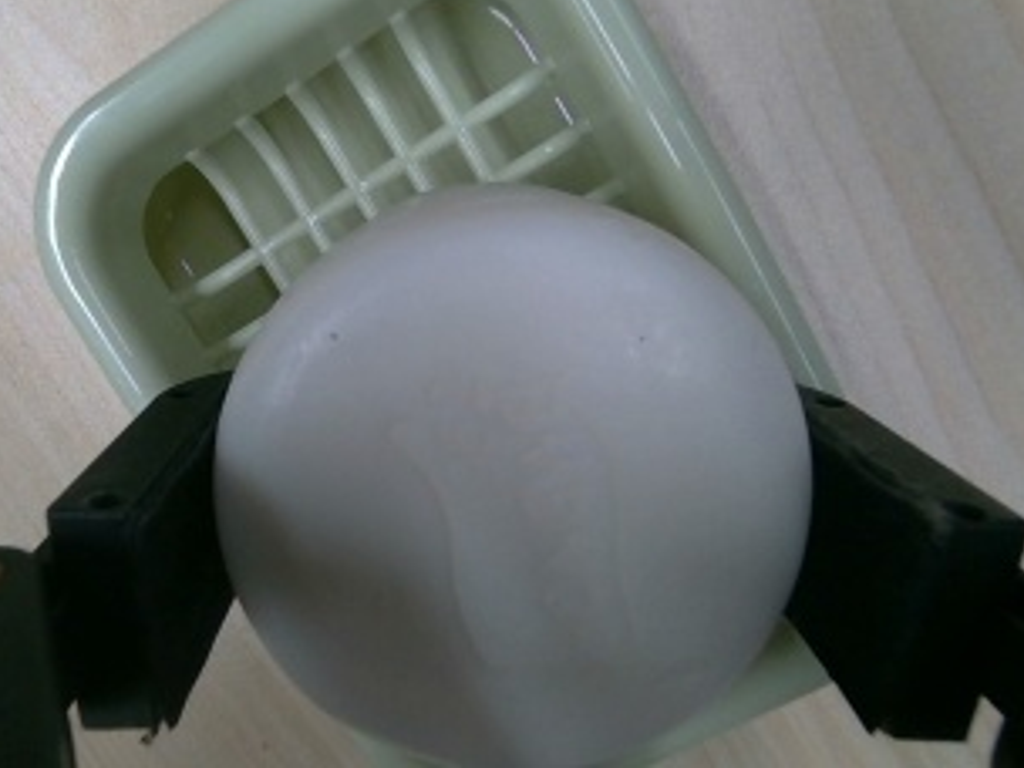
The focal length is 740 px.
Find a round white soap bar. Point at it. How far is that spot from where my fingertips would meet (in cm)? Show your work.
Where the fingertips would meet: at (477, 406), depth ≈ 11.2 cm
Round white soap bar: at (513, 436), depth ≈ 6.7 cm
Forward = object depth − fingertip depth = 6.7 − 11.2 = -4.5 cm
Right of the fingertips ≈ 0.0 cm
Down from the fingertips ≈ 0.0 cm
Distance = √(forward² + right² + down²) = √((-4.5)² + 0.0² + 0.0²) = 4.5 cm
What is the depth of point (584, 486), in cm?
6.8
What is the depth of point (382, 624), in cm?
7.2
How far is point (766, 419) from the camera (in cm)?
7.0
